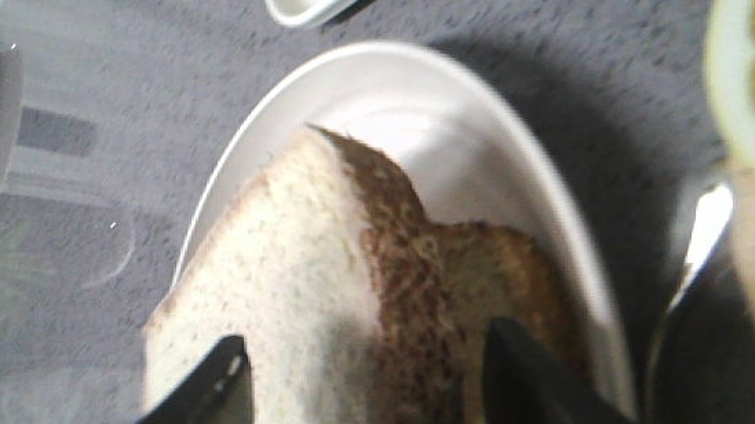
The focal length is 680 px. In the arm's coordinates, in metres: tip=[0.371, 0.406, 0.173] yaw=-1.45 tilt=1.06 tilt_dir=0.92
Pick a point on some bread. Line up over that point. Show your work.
Bread: pixel (358, 302)
Spot straight below the gripper: (376, 379)
Error right in the image: about -0.005 m
Error up in the image: about 0.014 m
Image right, in the arm's axes = (cos(yaw), sin(yaw)) = (cos(-1.45), sin(-1.45)) = (0.121, -0.993)
Image up, in the arm's axes = (-sin(yaw), cos(yaw)) = (0.993, 0.121)
Move = error right * image right + error up * image up = -0.005 * (0.121, -0.993) + 0.014 * (0.993, 0.121) = (0.013, 0.007) m
Target = tip + move = (0.371, 0.406) + (0.013, 0.007) = (0.384, 0.413) m
Length of the move = sqrt(0.013^2 + 0.007^2) = 0.015 m
Lined up before moving (within 0.02 m)? 0.015 < 0.02, so yes
